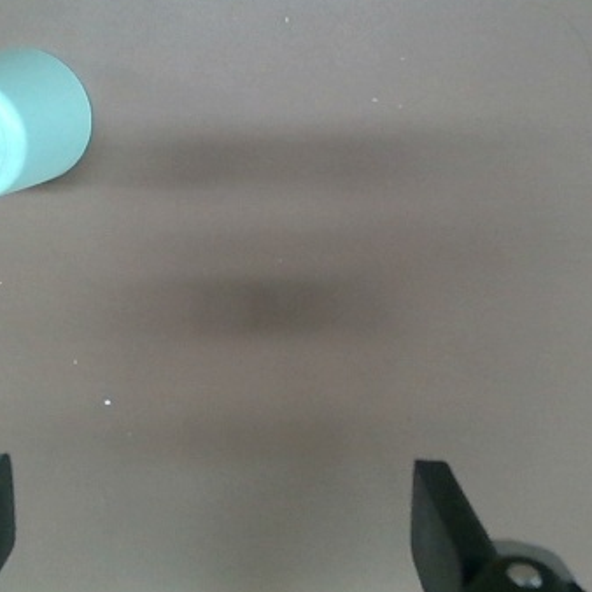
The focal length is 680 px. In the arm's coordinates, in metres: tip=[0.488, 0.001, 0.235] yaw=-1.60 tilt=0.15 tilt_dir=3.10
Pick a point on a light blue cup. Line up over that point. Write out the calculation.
Light blue cup: pixel (0, 125)
Where the gripper would land: (241, 223)
Gap right in the image ≈ -0.102 m
Gap up in the image ≈ 0.068 m
Image right, in the arm's axes = (cos(yaw), sin(yaw)) = (cos(-1.60), sin(-1.60)) = (-0.029, -1.000)
Image up, in the arm's axes = (-sin(yaw), cos(yaw)) = (1.000, -0.029)
Move = gap right × image right + gap up × image up = -0.102 × (-0.029, -1.000) + 0.068 × (1.000, -0.029) = (0.071, 0.100) m
Goal = tip + move = (0.488, 0.001) + (0.071, 0.100) = (0.559, 0.101) m
Length of the move = √(0.071² + 0.100²) = 0.123 m
Lined up to begin with (within 0.02 m)? 0.123 ≥ 0.02, so no
